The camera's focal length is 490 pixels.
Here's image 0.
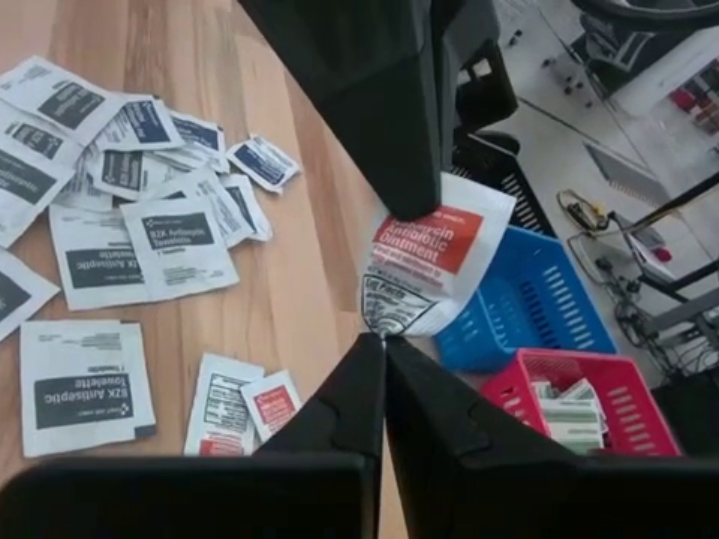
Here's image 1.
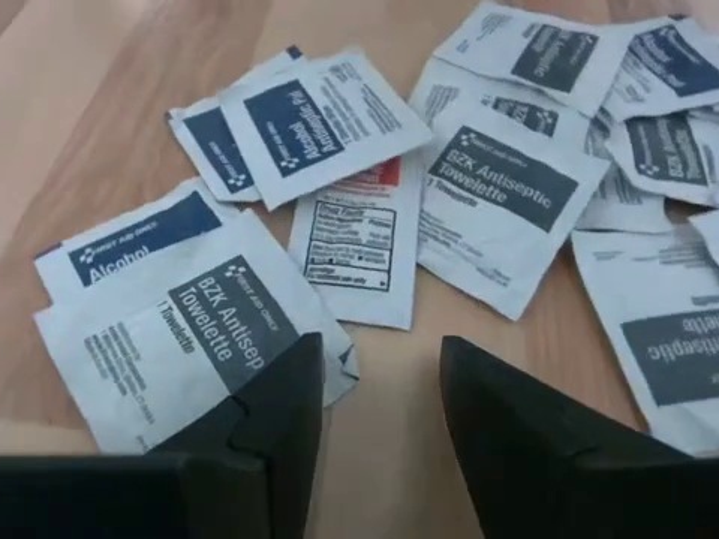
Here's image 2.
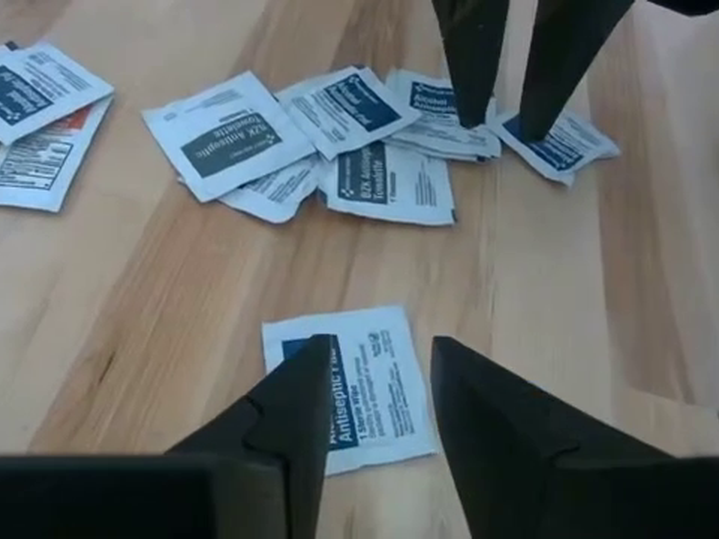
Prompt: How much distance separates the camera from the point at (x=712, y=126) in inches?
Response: 10.2in

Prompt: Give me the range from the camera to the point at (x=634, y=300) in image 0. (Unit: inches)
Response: 117.2in

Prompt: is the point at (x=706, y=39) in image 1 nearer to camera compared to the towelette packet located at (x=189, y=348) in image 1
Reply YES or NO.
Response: NO

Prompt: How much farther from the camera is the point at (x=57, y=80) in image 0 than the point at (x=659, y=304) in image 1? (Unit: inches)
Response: 6.0in

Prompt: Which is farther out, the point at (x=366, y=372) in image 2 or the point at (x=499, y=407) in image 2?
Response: The point at (x=366, y=372) in image 2

